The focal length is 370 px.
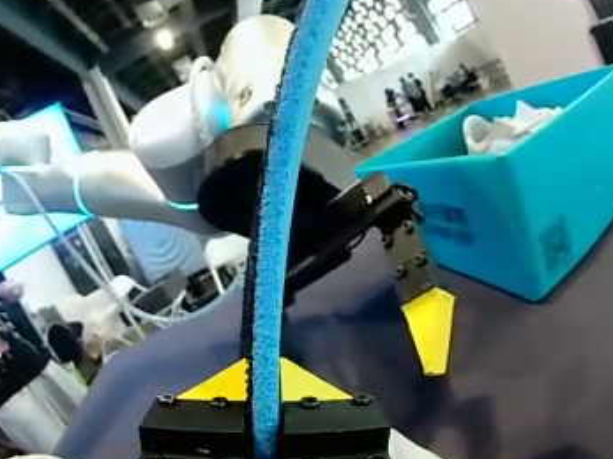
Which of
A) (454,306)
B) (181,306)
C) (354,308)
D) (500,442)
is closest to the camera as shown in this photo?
(500,442)

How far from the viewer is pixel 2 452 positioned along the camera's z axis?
5.400ft

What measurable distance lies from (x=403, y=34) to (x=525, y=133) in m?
7.438

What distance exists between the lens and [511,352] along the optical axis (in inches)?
10.16

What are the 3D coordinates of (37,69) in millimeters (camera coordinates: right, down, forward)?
(-4563, -2794, 4750)

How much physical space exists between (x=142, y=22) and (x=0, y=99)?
116.72 inches

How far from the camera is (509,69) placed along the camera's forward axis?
4.829 metres

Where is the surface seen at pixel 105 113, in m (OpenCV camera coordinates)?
(-3.718, -2.179, 5.974)

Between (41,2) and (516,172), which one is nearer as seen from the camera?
(516,172)

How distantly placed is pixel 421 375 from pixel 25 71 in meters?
7.006

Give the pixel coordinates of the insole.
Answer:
[304, 110]

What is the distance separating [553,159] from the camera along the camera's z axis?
271 millimetres

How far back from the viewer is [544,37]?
395.0cm

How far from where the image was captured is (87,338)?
10.878ft

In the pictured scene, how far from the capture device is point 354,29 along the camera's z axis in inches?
290.42

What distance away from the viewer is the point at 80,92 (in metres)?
5.775

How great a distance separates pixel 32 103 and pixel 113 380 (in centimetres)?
675.1

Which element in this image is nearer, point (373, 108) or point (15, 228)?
point (15, 228)
